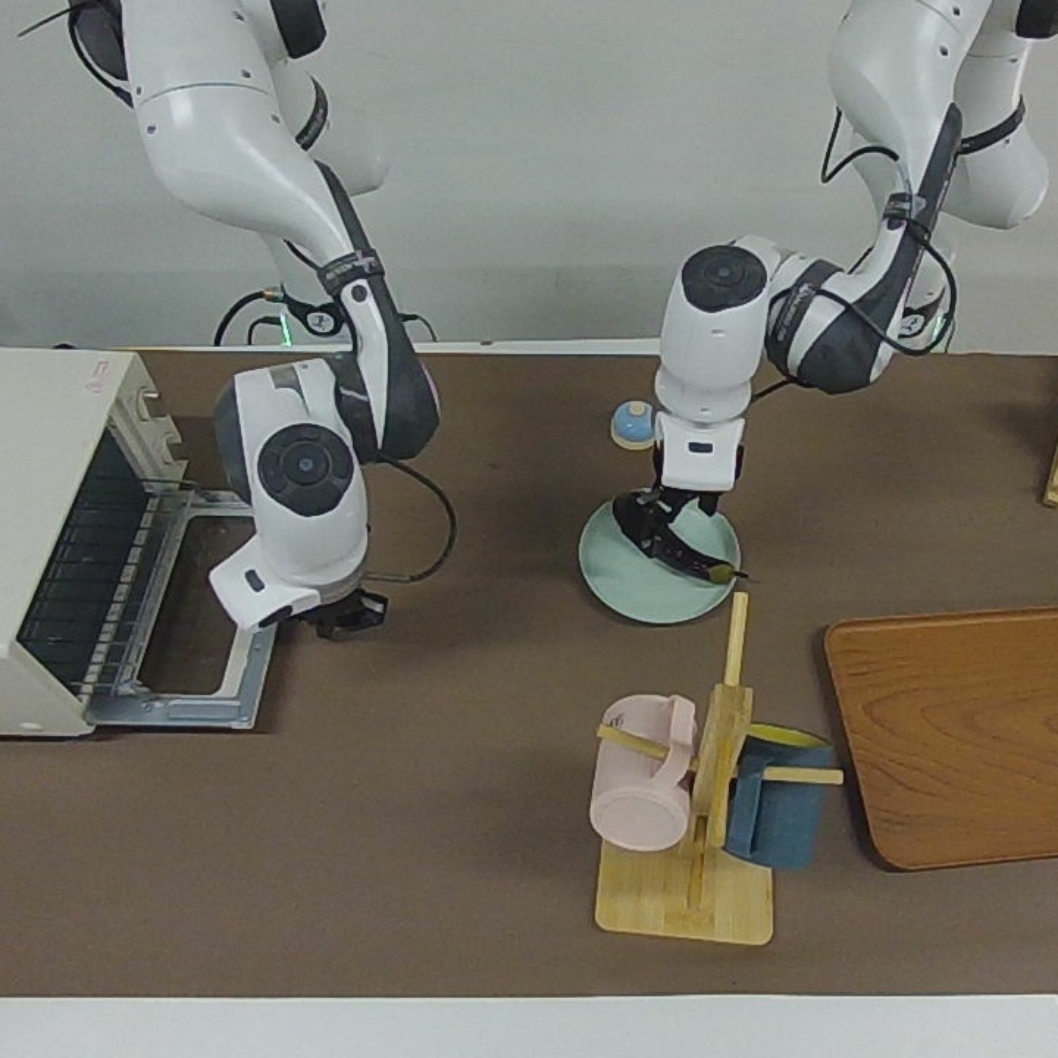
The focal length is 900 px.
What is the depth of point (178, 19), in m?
0.682
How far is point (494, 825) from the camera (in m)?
0.872
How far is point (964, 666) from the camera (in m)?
0.969
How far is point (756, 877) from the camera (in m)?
0.834
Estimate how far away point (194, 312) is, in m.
1.936
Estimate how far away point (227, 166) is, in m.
0.701
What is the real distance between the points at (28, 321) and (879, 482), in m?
1.816
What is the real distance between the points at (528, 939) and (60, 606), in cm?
61.0
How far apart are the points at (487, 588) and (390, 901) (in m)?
0.342
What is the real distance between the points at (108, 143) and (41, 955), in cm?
140.7
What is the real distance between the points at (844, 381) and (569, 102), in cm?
106.9
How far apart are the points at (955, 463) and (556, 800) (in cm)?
65.1
